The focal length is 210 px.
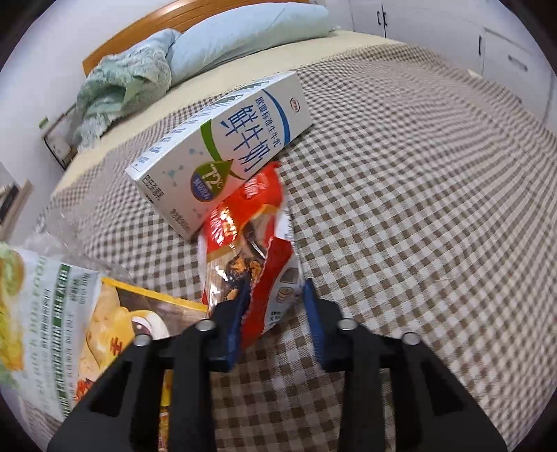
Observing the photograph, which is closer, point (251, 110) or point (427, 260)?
point (427, 260)

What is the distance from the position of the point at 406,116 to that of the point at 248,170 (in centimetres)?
21.6

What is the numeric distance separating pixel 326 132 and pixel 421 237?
155mm

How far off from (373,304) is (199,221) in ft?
0.476

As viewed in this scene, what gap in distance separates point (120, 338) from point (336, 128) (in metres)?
0.270

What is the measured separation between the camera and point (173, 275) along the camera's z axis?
156mm

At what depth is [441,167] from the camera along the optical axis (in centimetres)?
15.5

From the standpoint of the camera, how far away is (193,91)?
51.4cm

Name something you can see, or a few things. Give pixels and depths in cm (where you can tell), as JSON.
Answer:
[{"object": "blue pillow", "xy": [244, 38]}, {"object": "red snack wrapper", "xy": [251, 223]}, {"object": "white milk carton", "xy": [226, 146], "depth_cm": 16.7}, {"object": "yellow chip bag", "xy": [52, 306]}]

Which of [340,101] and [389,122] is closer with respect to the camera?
[389,122]

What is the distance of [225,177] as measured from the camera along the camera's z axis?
0.573 feet

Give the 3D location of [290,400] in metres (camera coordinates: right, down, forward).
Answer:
(0.008, 0.094, 0.091)

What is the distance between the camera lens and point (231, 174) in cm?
17.8

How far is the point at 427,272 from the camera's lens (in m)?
0.113

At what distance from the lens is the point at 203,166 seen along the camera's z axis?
0.158 metres

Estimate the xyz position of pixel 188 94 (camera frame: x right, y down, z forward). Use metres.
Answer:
(-0.271, -0.425, 0.518)

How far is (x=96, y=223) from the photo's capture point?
0.221 meters

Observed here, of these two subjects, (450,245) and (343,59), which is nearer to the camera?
(450,245)
